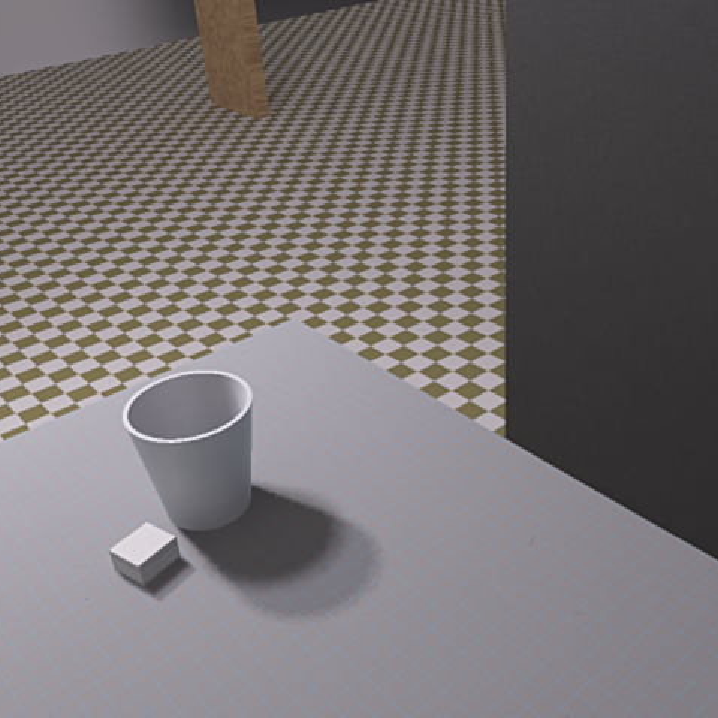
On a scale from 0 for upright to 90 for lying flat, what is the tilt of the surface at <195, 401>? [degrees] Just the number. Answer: 9
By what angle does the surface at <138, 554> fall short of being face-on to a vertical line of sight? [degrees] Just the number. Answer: 1
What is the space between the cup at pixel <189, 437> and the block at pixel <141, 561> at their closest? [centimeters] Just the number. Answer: 1.7
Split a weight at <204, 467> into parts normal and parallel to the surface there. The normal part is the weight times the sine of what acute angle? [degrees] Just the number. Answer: 9
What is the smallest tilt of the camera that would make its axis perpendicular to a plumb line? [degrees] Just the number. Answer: 31
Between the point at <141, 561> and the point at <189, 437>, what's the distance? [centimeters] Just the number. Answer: 10.7
